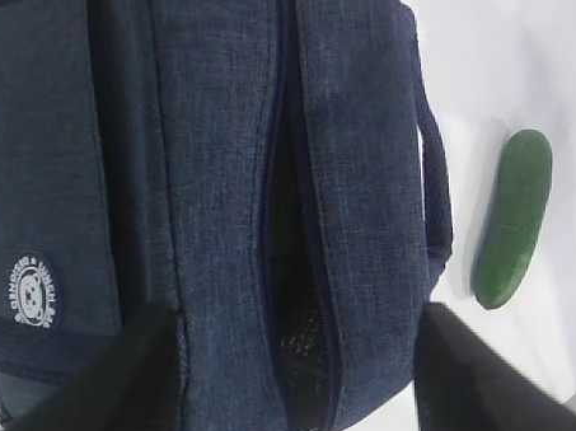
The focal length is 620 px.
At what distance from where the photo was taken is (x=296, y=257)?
9.17 inches

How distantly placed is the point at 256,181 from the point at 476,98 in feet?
1.302

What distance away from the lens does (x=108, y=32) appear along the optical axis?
19.1 centimetres

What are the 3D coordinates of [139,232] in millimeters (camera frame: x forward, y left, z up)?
(199, 47, -5)

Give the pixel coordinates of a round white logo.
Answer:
(31, 286)

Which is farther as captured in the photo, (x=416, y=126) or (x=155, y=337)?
(x=416, y=126)

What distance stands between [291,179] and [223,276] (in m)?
0.051

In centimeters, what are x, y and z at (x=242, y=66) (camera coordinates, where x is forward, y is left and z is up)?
(19.4, 1.4, 4.7)

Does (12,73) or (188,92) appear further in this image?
(12,73)

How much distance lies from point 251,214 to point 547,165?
42.3 cm

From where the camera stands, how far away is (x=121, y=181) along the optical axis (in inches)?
8.00

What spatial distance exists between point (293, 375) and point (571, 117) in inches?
20.70

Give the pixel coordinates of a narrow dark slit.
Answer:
(290,218)

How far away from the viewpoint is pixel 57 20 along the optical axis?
215 millimetres

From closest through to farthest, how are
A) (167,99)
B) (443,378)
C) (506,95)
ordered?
(443,378), (167,99), (506,95)

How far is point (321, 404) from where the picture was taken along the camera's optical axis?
227 millimetres

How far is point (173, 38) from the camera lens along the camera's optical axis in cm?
17.6

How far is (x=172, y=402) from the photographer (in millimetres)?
113

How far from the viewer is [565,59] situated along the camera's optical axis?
63.3cm
